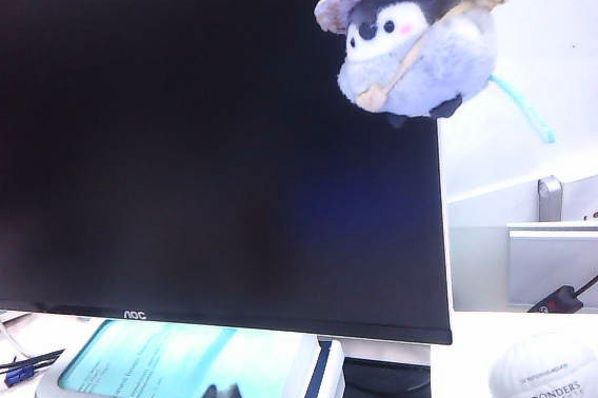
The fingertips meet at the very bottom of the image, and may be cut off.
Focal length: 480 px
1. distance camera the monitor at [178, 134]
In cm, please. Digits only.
30.5
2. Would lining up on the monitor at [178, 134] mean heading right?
No
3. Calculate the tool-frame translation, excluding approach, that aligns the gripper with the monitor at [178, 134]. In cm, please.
left by 5.2 and down by 3.8
